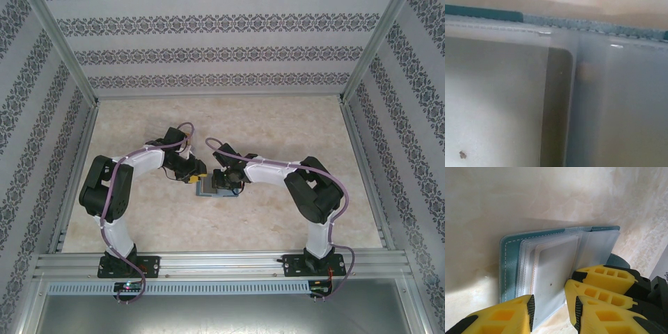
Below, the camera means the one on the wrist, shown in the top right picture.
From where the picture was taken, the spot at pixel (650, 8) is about 7.8 centimeters away.
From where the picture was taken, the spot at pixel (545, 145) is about 8.8 centimeters away.
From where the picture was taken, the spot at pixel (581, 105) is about 8.2 centimeters away.
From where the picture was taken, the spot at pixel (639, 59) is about 7.5 centimeters away.
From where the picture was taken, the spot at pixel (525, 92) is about 8.6 centimeters away.
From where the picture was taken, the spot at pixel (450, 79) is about 9.5 centimeters away.
